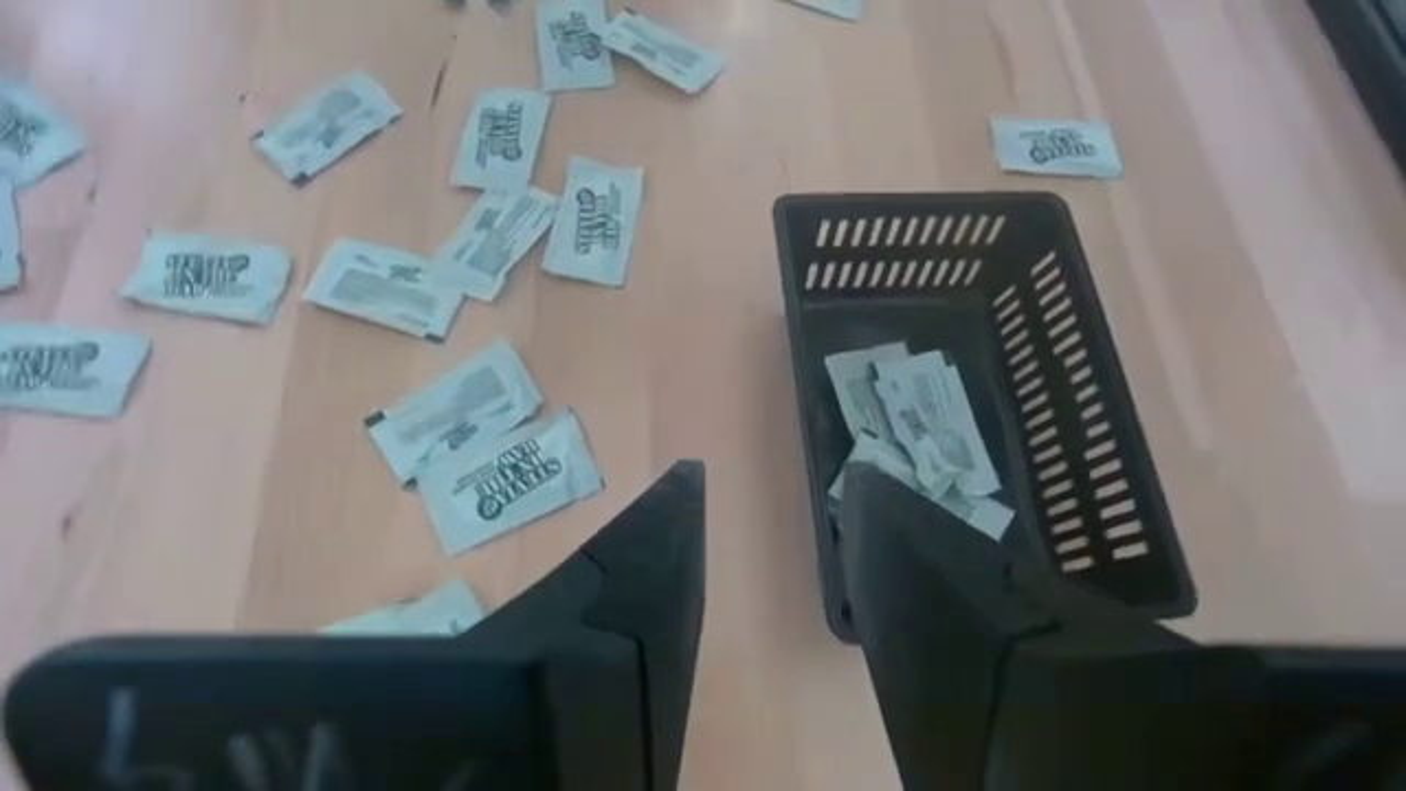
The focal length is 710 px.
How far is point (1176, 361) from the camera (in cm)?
30.8
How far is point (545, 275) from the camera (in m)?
0.303
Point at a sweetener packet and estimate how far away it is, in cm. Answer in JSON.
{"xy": [515, 475], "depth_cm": 26.7}
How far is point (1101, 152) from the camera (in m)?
0.351
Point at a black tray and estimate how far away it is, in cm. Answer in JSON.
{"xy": [950, 273], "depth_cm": 29.8}
